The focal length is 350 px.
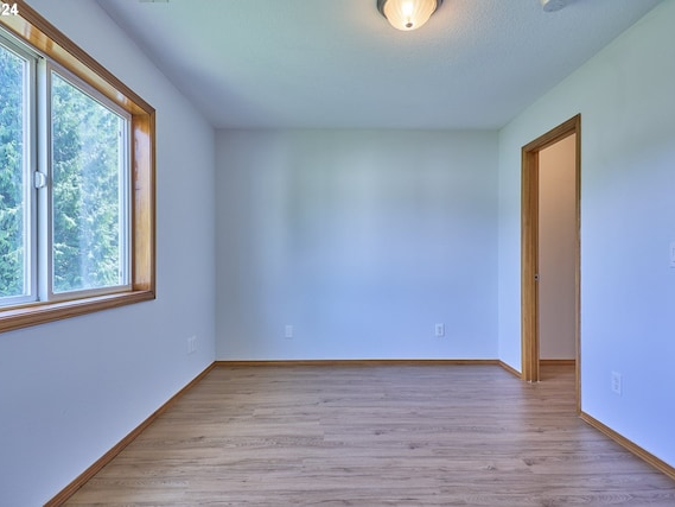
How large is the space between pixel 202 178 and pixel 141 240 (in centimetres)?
107

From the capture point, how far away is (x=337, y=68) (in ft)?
7.67

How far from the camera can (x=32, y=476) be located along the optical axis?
1439 millimetres

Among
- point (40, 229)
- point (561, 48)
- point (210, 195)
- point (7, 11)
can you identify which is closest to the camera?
point (7, 11)

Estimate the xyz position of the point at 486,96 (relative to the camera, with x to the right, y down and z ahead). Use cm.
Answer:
(121, -126, 278)

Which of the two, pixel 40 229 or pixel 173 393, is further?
pixel 173 393

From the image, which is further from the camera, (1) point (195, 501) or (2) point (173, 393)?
(2) point (173, 393)

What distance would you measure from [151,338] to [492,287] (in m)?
3.13

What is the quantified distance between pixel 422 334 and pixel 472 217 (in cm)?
131

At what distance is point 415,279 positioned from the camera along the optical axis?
11.7 feet

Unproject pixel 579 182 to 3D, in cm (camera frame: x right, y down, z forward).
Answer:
(169, -50, 239)

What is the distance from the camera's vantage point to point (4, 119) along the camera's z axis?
1478 mm

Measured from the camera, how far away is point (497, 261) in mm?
3585

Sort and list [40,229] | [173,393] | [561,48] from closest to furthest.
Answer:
[40,229], [561,48], [173,393]

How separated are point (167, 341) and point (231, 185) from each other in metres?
1.67

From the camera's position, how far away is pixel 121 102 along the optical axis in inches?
85.7

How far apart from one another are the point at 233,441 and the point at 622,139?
2.92 m

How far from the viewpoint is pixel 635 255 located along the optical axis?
1.92m

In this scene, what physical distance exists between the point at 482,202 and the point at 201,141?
2.83 meters

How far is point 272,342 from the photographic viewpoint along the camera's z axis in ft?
11.7

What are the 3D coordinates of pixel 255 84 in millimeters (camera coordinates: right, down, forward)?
(-608, -1254, 2603)

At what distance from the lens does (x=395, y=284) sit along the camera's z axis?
3583mm

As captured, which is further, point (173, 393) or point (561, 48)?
point (173, 393)
